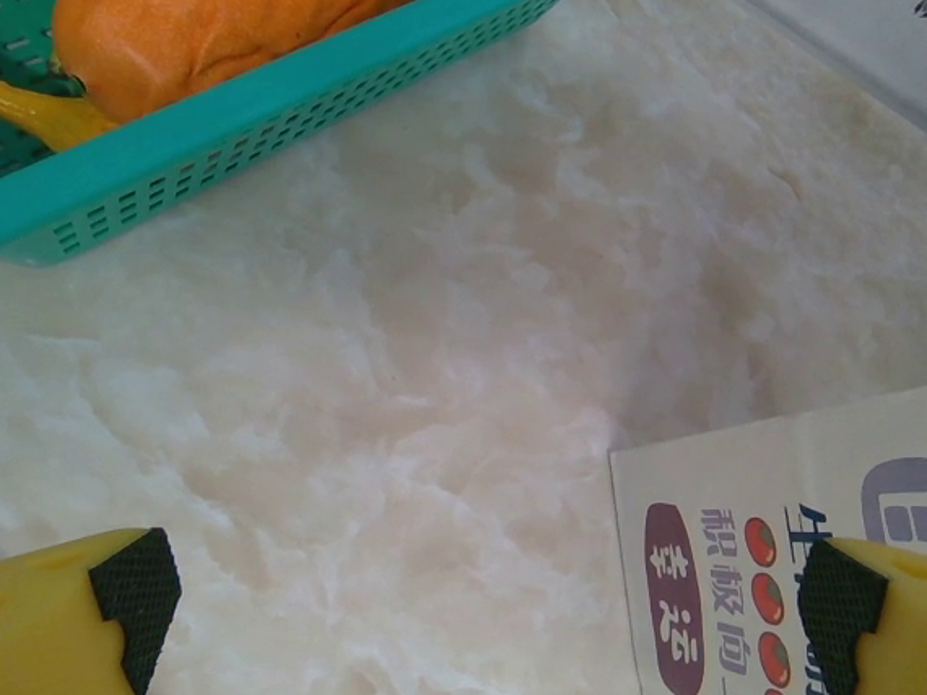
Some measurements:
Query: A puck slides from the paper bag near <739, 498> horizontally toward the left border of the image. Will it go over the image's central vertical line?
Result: yes
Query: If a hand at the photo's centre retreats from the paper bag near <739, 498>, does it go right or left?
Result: left
